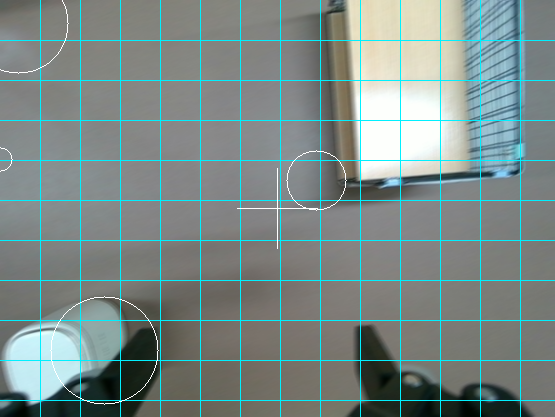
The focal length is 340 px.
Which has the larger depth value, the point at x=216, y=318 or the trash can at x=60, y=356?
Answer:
point at x=216, y=318
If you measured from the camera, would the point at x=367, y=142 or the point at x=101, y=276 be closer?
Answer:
point at x=367, y=142
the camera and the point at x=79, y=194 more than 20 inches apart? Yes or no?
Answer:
yes
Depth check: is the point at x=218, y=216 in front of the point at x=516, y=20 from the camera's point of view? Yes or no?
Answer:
no
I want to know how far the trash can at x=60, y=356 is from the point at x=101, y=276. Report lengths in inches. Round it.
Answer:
6
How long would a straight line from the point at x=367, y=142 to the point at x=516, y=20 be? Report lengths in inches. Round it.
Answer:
8
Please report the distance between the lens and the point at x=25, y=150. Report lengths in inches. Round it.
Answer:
24
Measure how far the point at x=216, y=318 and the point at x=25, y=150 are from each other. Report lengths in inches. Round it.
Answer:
19
